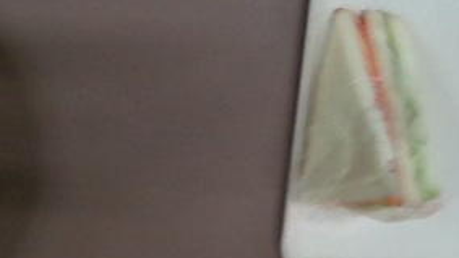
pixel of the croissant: no croissant in view
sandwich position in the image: (368, 117)
